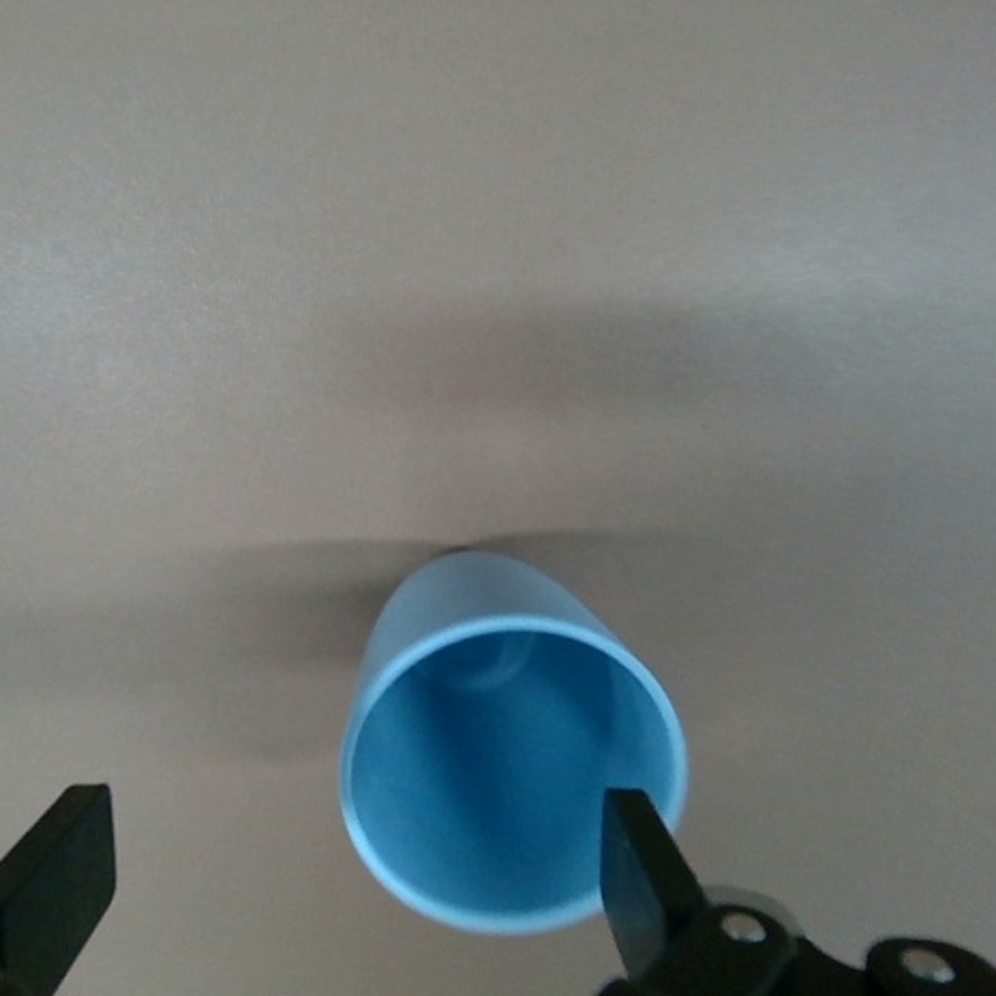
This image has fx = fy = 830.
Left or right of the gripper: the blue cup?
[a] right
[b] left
a
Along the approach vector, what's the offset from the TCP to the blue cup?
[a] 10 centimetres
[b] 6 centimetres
a
